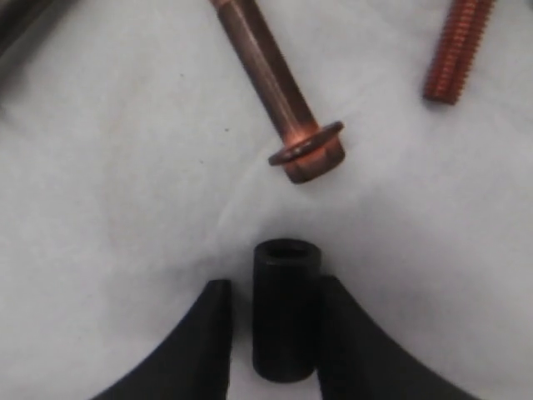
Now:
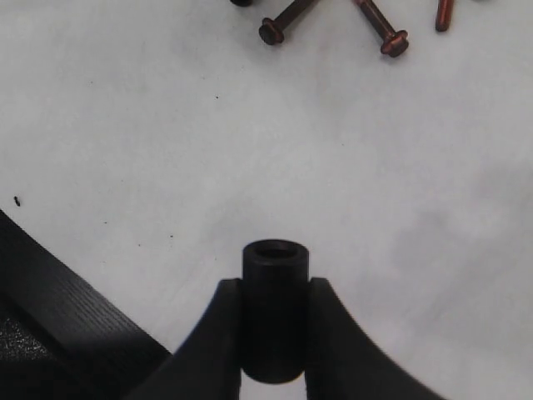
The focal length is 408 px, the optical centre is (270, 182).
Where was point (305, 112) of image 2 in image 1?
[72, 299]
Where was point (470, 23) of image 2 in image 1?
[517, 87]
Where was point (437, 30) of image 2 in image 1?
[427, 99]
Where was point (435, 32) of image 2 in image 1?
[423, 106]
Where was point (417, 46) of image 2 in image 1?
[370, 141]
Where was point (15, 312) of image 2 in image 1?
out of view
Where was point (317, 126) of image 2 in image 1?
[107, 331]
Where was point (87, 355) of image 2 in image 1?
out of view
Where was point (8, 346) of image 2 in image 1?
out of view
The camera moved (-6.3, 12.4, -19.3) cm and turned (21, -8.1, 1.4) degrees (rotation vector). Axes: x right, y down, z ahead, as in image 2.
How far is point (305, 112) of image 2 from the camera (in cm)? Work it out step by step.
Match in image 1: (72, 299)
Lens distortion: small
With the camera's turn undone = (72, 299) rotated by (-21, 8.1, -1.4) degrees = (114, 480)
Parallax in y = 480 - 112 = 368 px
Pixels from centre = 480 - 182 = 298 px
Depth = (focal length × move down - pixels from centre × move ahead) / parallax = (408 × 12.4 - 298 × (-19.3)) / 368 = (5059.2 - (-5751.4)) / 368 = 10810.6 / 368 = 29.4 cm
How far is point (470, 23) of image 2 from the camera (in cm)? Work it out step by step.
Match in image 1: (517, 87)
Lens distortion: small
With the camera's turn undone = (517, 87) rotated by (-21, 8.1, -1.4) degrees = (597, 230)
Parallax in y = 230 - 23 = 207 px
Pixels from centre = 230 - 182 = 48 px
Depth = (focal length × move down - pixels from centre × move ahead) / parallax = (408 × 12.4 - 48 × (-19.3)) / 207 = (5059.2 - (-926.4)) / 207 = 5985.6 / 207 = 28.9 cm
